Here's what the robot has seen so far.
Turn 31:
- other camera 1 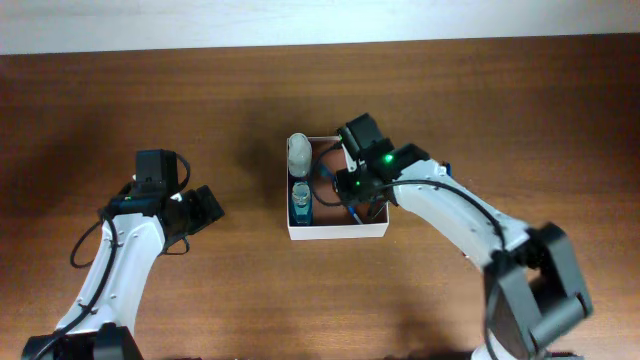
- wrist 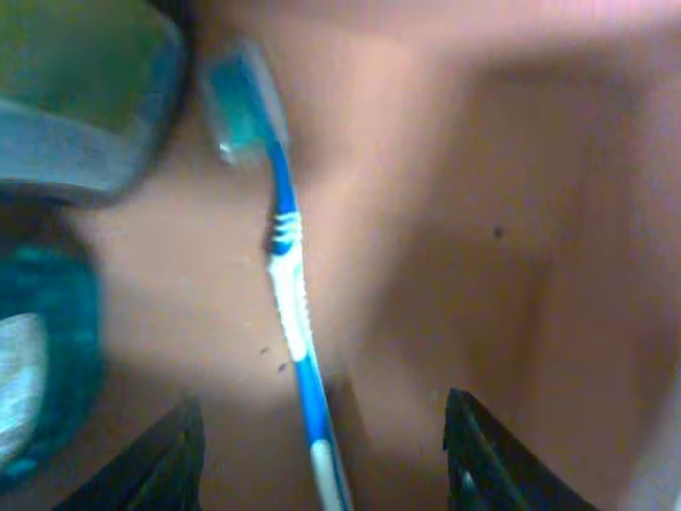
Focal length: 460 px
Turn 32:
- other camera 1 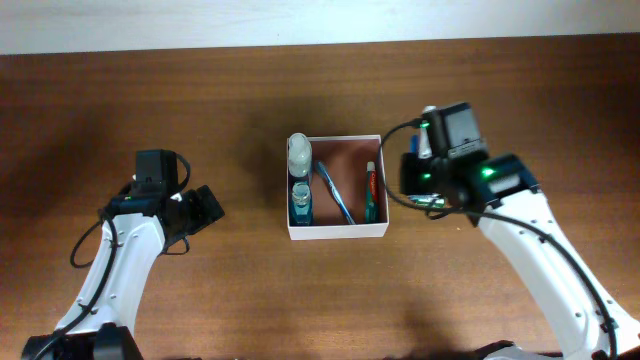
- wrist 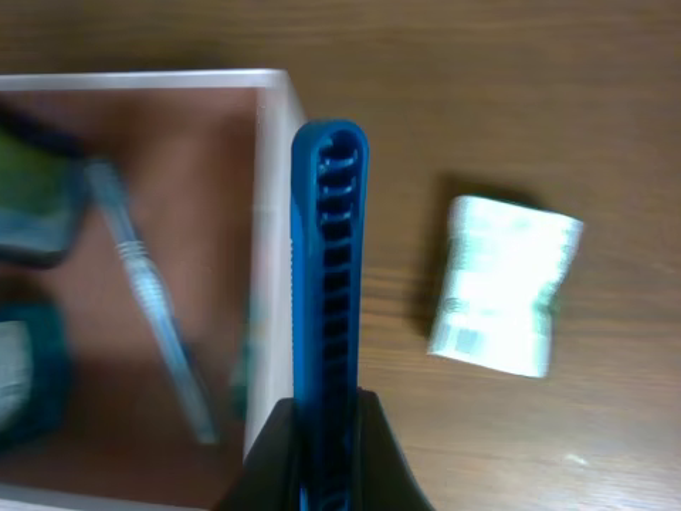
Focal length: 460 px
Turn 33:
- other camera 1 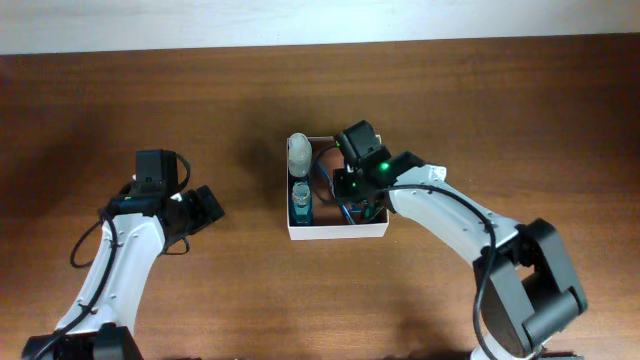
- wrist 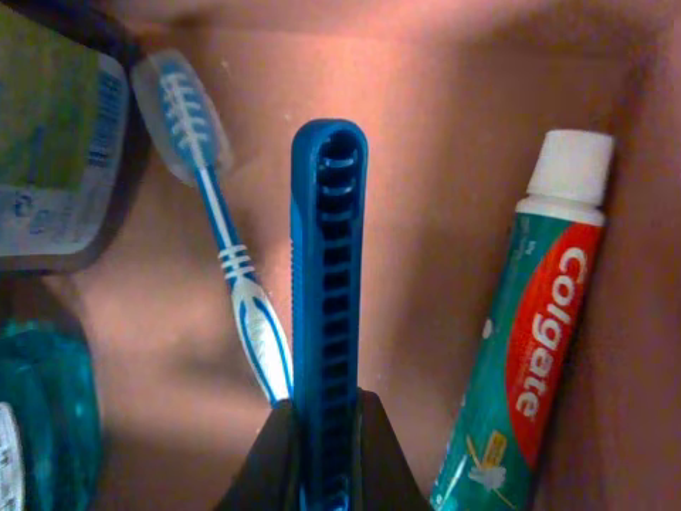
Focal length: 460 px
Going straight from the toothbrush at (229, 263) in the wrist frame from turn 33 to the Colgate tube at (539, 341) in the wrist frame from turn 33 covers 8.8 centimeters.
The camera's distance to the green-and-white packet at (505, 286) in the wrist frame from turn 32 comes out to 23.8 centimeters.
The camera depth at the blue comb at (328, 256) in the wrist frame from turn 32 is 7.8 centimeters.
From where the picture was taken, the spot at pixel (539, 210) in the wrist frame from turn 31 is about 16.4 centimeters away.
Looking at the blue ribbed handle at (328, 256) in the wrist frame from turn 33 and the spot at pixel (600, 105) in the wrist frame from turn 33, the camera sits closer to the blue ribbed handle at (328, 256) in the wrist frame from turn 33.
